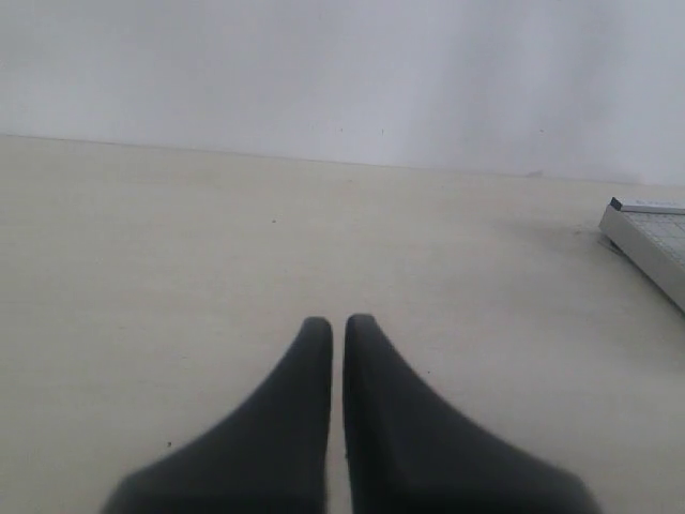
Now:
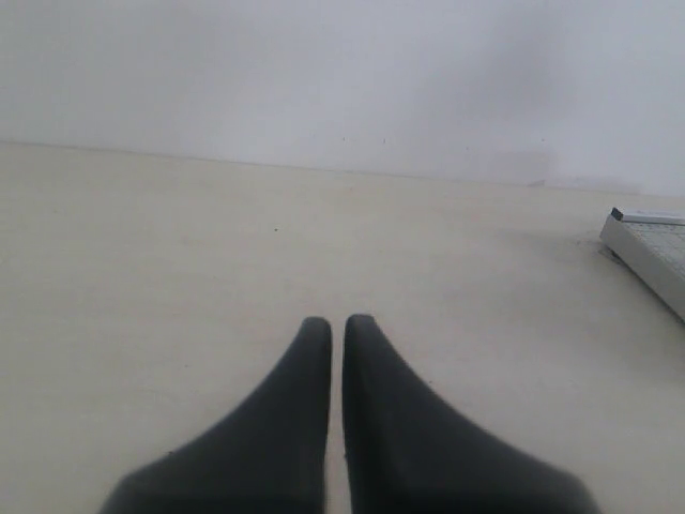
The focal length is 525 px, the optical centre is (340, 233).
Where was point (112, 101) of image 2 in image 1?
[108, 92]
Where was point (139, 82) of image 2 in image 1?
[134, 73]
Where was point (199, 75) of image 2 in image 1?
[195, 65]
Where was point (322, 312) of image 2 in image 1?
[321, 305]
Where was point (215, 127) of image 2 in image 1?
[212, 119]
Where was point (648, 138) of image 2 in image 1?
[647, 127]
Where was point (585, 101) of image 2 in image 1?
[585, 90]
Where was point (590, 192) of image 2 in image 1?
[589, 182]
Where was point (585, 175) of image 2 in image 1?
[585, 164]
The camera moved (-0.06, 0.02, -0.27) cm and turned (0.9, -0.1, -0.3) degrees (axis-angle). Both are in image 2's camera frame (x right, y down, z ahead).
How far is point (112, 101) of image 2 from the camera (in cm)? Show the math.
Same point in image 1: (108, 92)
Lens distortion: small
Without the rotation = (108, 92) rotated by (-0.9, 0.1, 0.3) degrees = (111, 100)
Parallax in x = 111 - 112 = -1 px, too small to triangulate
Depth ≈ 61.1 cm
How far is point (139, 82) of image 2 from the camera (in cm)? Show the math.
Same point in image 1: (134, 73)
Lens distortion: small
Without the rotation = (134, 73) rotated by (-0.9, 0.1, 0.3) degrees = (137, 81)
Parallax in x = 137 - 139 = -2 px, too small to triangulate
Depth ≈ 60.2 cm
